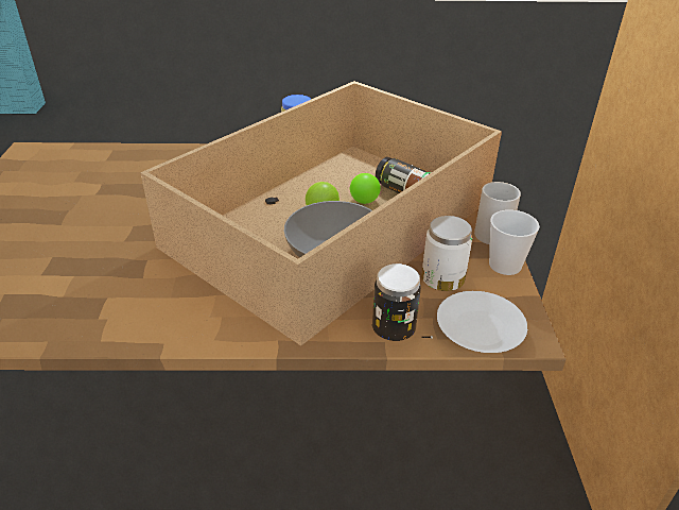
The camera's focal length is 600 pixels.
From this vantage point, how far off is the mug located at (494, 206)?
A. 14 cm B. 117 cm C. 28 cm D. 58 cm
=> B.
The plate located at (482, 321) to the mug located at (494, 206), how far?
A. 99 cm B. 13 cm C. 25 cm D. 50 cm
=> C.
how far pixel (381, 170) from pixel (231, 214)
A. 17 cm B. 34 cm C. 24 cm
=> B.
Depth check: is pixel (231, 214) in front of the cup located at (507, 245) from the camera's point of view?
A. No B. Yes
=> A.
